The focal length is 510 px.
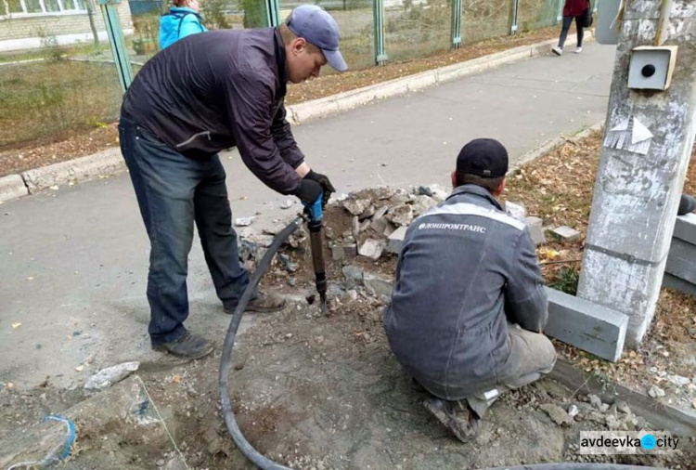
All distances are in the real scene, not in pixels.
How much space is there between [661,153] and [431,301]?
118cm

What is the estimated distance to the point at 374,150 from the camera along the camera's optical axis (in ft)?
20.5

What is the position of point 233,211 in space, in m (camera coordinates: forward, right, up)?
(4.80, -1.07, 0.22)

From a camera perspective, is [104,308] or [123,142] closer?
[123,142]

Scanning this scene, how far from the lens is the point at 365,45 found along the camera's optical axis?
9.77 meters

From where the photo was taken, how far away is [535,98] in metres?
8.20

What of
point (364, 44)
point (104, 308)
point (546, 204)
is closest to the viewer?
point (104, 308)

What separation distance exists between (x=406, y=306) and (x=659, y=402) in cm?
130

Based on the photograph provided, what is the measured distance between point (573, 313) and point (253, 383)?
5.56 feet

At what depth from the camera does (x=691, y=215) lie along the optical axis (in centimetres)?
289

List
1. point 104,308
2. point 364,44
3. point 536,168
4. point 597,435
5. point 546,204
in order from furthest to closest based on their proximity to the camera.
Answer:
point 364,44
point 536,168
point 546,204
point 104,308
point 597,435

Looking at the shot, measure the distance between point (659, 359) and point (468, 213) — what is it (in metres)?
1.40

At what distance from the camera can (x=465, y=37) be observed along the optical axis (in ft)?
39.5

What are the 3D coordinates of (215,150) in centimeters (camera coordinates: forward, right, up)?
(272, -70, 44)

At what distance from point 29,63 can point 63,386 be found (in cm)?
489

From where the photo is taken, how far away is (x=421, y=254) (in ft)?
6.84

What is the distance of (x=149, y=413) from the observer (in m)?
2.60

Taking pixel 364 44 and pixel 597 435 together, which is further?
pixel 364 44

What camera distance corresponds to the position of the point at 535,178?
4.89 m

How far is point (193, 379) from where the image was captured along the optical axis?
2.84 m

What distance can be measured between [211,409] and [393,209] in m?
1.96

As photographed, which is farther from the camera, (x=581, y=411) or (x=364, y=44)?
(x=364, y=44)

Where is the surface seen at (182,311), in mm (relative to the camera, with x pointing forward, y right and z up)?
(2971, -959, -443)
